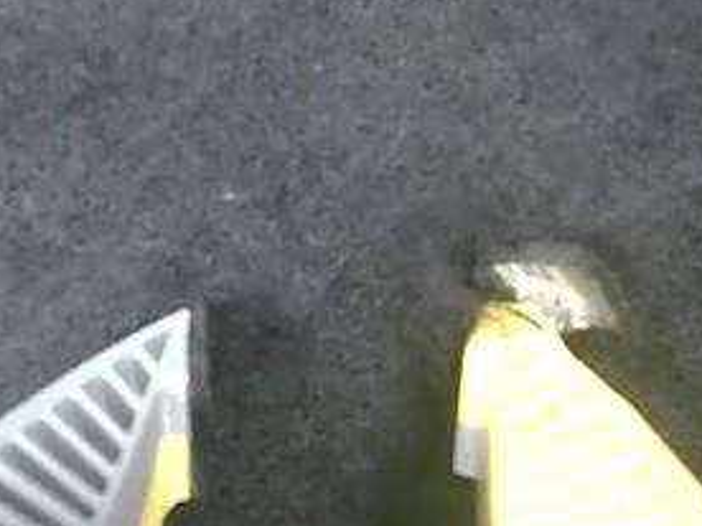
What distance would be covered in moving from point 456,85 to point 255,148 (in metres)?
0.021

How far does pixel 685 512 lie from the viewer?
95mm

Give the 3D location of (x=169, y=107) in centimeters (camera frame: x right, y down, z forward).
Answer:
(-1.8, -1.5, 11.3)

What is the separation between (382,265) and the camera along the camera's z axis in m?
0.120

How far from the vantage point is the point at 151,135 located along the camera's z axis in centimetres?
11.4

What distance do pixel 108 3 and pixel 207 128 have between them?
16 millimetres

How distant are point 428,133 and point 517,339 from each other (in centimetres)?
2.2

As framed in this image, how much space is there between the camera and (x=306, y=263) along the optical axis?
119 mm

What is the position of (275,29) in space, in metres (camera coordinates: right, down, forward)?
(-0.007, -0.023, 0.112)

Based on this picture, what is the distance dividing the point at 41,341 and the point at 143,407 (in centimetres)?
2.1

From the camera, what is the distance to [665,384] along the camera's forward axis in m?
0.127

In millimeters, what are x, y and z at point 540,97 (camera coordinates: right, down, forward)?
(19, -17, 116)

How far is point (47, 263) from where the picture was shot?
0.116 meters

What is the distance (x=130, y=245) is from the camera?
0.383 ft

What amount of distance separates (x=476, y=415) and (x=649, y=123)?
0.114 ft

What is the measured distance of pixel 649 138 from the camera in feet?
0.389

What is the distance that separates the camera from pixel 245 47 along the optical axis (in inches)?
4.40
